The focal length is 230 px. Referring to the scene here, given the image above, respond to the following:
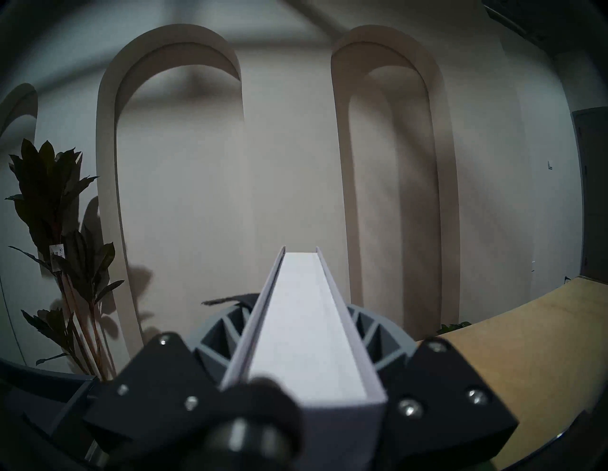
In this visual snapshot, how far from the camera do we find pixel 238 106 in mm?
1299

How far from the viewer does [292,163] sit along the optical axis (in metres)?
1.203

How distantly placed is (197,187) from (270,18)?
105.7 centimetres

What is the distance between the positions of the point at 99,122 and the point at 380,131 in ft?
5.472

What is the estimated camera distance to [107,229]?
1.101m

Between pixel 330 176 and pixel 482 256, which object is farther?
pixel 482 256

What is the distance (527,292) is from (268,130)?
2.319 meters

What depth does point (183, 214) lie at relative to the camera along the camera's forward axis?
1.304m

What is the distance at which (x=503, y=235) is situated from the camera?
1473 millimetres

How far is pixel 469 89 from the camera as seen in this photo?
1.361m

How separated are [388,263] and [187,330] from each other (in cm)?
137.0

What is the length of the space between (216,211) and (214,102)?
642 mm

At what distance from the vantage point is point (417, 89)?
1487 mm

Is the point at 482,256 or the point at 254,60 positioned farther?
the point at 482,256

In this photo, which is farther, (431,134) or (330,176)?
(431,134)

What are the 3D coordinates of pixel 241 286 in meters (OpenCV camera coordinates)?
(-0.362, 0.311, 1.388)

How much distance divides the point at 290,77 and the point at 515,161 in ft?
5.672

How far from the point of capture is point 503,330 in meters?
0.465

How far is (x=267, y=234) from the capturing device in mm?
1213

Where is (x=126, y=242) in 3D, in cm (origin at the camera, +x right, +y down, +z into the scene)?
(-103.1, 4.7, 126.3)

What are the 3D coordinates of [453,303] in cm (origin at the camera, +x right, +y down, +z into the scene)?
(105.8, 47.6, 149.8)
